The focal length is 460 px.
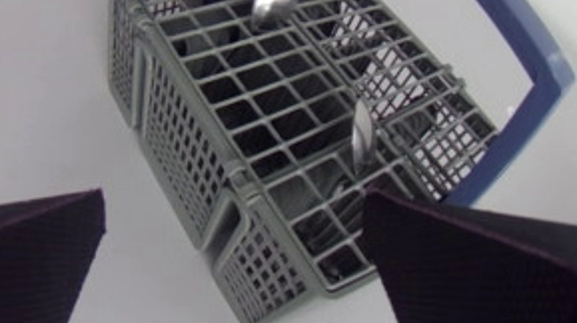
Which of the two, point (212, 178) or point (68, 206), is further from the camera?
point (212, 178)

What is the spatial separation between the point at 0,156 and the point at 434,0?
0.503 metres

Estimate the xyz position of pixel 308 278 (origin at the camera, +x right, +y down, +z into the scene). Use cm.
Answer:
(0.8, 4.5, 16.9)

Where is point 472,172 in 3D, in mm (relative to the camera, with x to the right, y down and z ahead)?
(73, 6, 171)

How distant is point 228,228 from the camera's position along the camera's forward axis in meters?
0.224

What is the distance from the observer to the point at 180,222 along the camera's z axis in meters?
0.281

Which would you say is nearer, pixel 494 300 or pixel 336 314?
pixel 494 300

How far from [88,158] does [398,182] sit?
201 mm

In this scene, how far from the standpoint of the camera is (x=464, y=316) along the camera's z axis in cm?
6.9

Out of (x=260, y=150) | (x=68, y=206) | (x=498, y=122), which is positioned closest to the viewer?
(x=68, y=206)

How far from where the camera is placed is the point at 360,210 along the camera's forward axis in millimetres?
188

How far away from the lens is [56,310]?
75 mm

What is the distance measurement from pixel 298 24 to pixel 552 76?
138mm

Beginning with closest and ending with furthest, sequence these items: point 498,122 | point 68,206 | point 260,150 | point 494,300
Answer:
point 494,300
point 68,206
point 260,150
point 498,122

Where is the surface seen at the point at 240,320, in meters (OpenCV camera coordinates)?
(-0.027, 0.096, 0.262)

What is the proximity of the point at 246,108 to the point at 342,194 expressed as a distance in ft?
0.184

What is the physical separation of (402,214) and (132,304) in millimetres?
206

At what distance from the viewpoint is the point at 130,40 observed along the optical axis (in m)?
0.234

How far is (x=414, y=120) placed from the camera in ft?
0.731

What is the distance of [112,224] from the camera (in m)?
0.269

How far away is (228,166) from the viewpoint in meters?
0.180

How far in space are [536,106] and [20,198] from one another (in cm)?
28.2

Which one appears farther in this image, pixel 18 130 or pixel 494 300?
pixel 18 130
